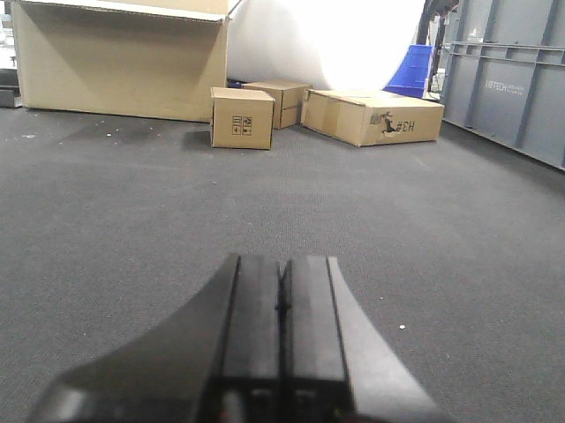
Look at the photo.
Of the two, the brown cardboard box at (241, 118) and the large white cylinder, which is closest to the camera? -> the brown cardboard box
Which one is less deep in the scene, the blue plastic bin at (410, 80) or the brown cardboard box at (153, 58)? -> the brown cardboard box
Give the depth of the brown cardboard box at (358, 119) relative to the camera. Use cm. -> 90.3 centimeters
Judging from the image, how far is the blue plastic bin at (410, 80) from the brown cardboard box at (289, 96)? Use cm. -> 72.0 centimeters
